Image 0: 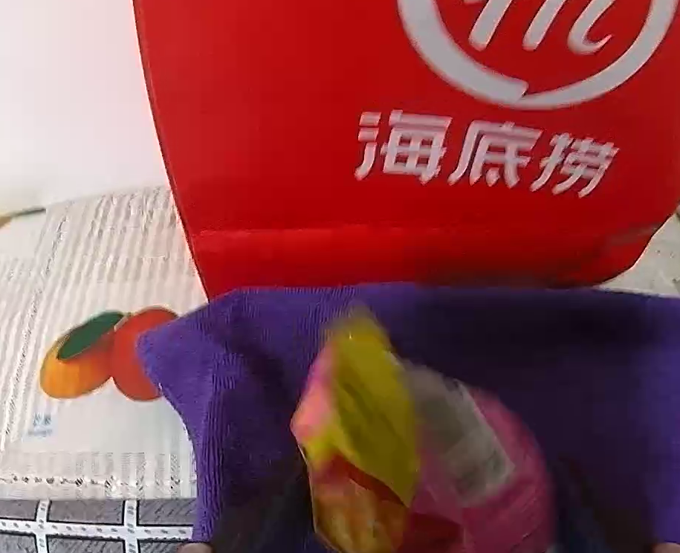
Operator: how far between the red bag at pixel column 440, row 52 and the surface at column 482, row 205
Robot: 2.7in
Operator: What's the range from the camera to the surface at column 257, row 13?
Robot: 4.3in
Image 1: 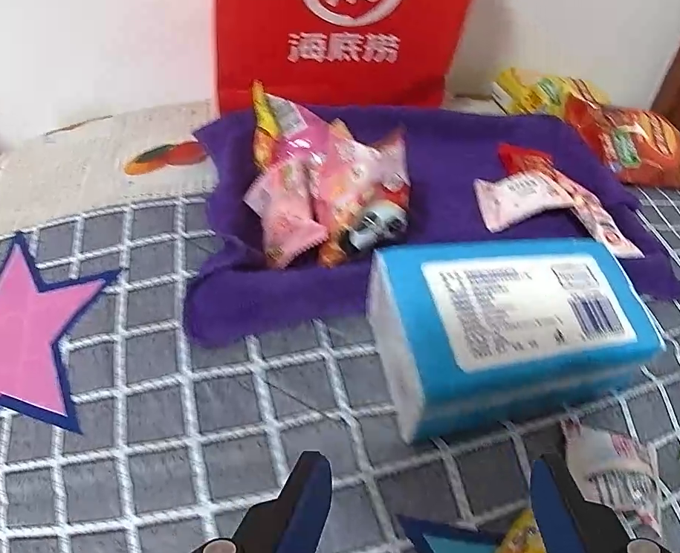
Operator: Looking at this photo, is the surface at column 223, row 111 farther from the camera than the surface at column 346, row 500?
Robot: yes
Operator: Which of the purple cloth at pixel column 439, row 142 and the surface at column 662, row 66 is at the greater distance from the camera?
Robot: the surface at column 662, row 66
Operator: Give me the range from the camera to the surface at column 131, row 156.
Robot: 16.0in
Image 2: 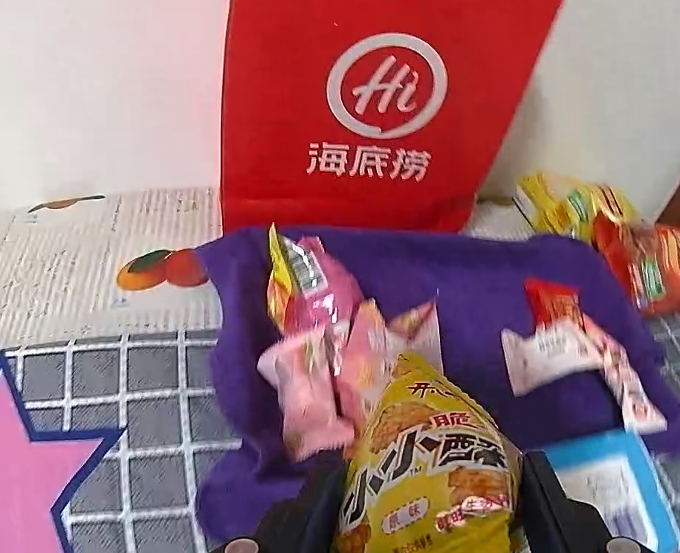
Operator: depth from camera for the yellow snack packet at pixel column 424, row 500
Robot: 3.0in
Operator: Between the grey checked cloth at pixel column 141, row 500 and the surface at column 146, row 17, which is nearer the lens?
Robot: the grey checked cloth at pixel column 141, row 500
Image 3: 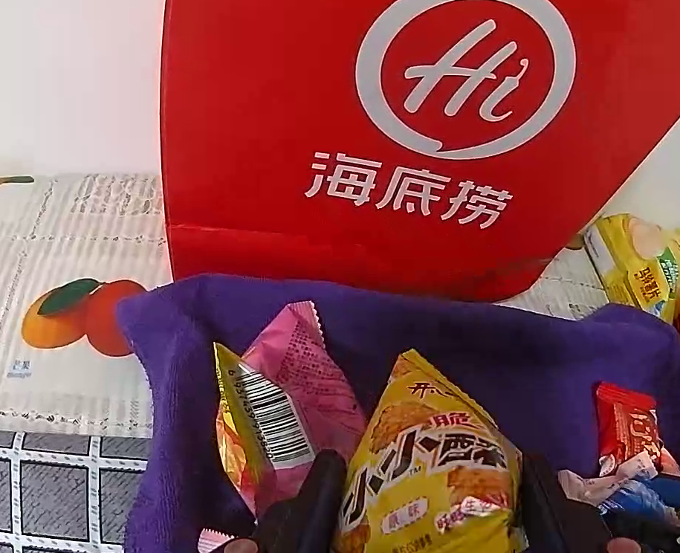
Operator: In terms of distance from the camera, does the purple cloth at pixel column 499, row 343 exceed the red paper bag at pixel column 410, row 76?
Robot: yes
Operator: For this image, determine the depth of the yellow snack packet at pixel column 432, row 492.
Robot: 3.1in
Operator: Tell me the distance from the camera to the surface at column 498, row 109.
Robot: 6.7in
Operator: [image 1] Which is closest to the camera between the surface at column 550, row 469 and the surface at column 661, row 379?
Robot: the surface at column 550, row 469
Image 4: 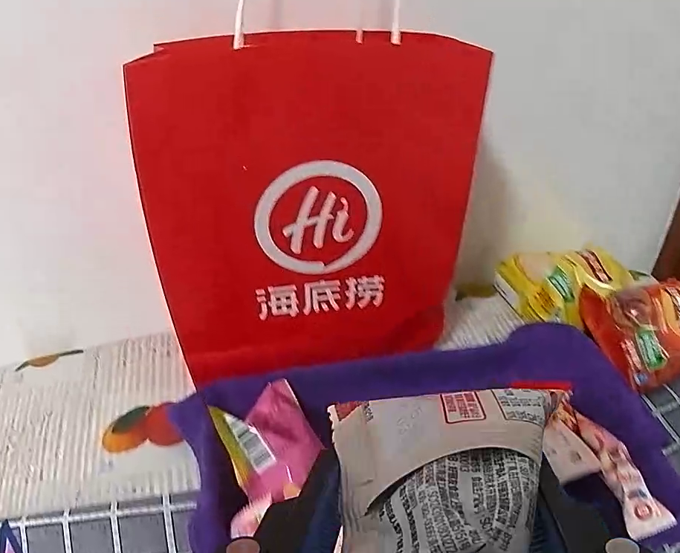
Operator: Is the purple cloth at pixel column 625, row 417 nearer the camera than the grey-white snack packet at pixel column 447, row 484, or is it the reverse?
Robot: the grey-white snack packet
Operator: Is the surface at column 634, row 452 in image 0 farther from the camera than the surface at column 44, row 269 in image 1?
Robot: no
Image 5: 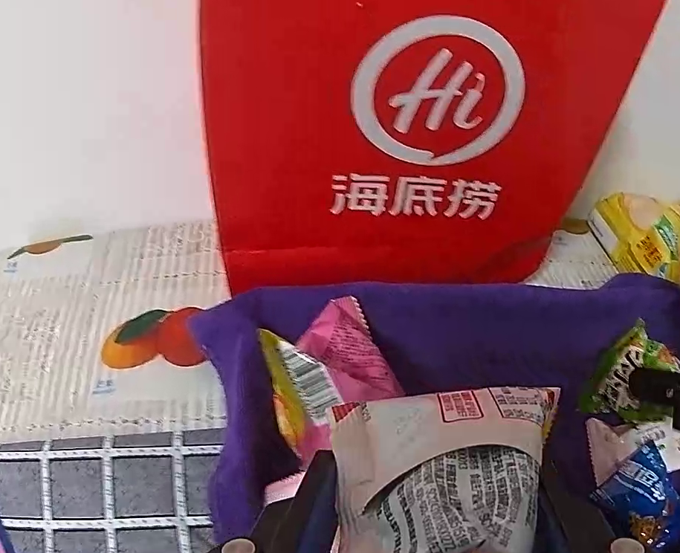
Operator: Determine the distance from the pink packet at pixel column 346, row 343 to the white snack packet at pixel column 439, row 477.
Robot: 5.6in
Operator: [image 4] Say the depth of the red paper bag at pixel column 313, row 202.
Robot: 11.6in
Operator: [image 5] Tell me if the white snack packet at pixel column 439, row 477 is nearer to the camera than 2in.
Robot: no
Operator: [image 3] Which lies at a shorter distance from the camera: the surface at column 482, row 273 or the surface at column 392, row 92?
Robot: the surface at column 392, row 92
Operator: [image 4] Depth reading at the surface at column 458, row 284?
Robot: 20.6in
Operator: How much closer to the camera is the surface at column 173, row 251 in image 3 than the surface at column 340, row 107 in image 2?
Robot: 3.3in
